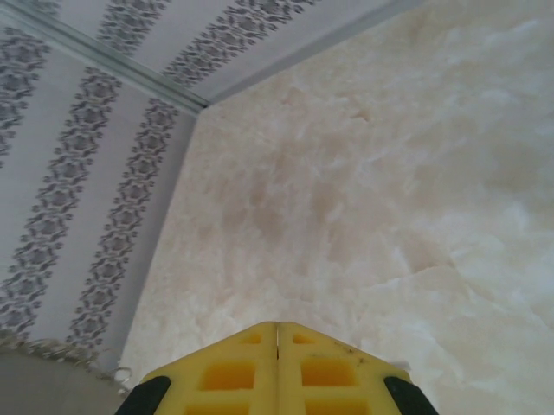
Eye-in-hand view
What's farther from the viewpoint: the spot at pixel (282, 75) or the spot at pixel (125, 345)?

the spot at pixel (125, 345)

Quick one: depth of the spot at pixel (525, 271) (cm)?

20cm

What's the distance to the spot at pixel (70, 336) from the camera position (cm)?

69cm

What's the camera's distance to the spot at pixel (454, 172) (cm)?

26cm

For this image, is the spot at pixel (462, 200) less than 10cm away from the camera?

no

